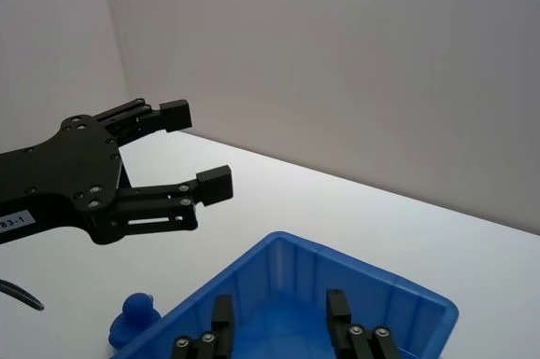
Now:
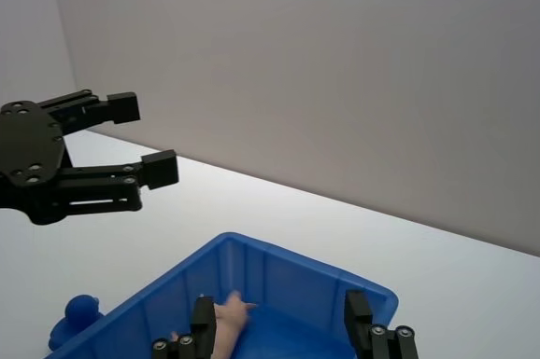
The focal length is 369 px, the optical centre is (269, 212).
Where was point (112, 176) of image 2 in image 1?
[169, 197]
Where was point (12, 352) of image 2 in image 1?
[78, 345]
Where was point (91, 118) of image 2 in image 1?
[145, 128]
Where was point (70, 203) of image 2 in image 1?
[128, 222]
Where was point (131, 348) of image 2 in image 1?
hidden
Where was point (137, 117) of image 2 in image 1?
[189, 125]
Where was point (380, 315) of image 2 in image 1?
[439, 326]
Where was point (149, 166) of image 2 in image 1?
[203, 184]
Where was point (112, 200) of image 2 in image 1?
[168, 219]
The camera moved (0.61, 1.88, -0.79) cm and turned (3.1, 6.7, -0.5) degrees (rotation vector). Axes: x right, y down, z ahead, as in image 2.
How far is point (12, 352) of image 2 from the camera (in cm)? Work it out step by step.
In image 1: (78, 345)
Lens distortion: small
With the camera's turn undone = (78, 345) rotated by (-3.1, -6.7, 0.5) degrees = (13, 377)
Disparity in y = 377 - 352 = 25 px
Pixels from centre = 377 - 212 = 165 px
Depth = (focal length · move down - pixels from centre · move ahead) / disparity = (369 · 1.88 - 165 · (-0.79)) / 25 = (693.72 - (-130.35)) / 25 = 824.07 / 25 = 33.0 cm
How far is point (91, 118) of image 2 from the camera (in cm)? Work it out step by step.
In image 1: (145, 128)
Lens distortion: small
With the camera's turn undone = (145, 128) rotated by (-3.1, -6.7, 0.5) degrees = (97, 144)
Disparity in y = 144 - 118 = 26 px
Pixels from centre = 144 - 212 = -68 px
Depth = (focal length · move down - pixels from centre · move ahead) / disparity = (369 · 1.88 - (-68) · (-0.79)) / 26 = (693.72 - 53.72) / 26 = 640 / 26 = 24.6 cm
